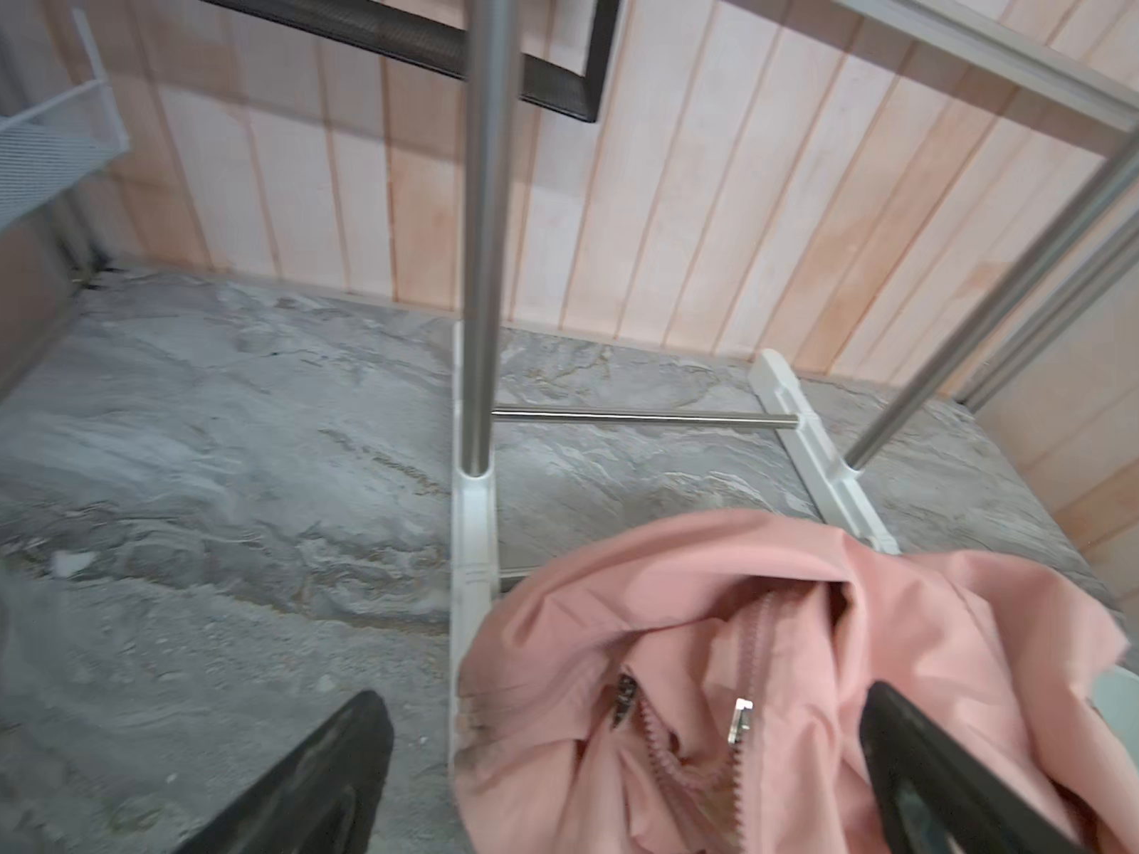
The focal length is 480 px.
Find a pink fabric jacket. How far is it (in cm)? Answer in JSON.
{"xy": [719, 606], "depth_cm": 23.0}
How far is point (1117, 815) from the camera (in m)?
0.168
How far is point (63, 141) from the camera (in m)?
0.327
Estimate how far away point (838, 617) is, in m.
0.213
